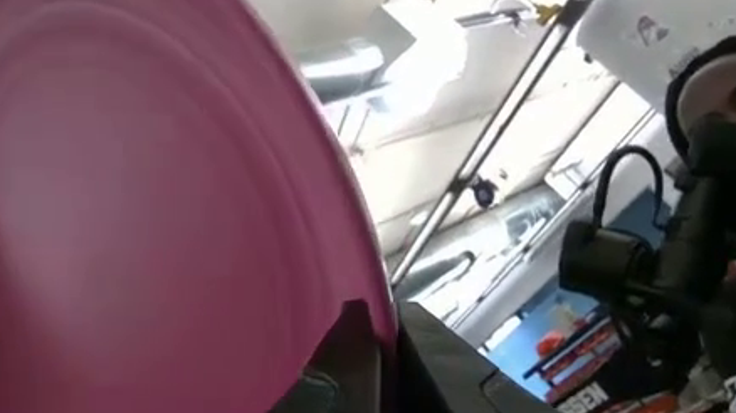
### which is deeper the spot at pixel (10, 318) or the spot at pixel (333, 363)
The spot at pixel (10, 318).

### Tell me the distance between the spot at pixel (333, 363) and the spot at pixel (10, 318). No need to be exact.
145 millimetres.

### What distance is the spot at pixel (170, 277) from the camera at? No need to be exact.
147 millimetres.

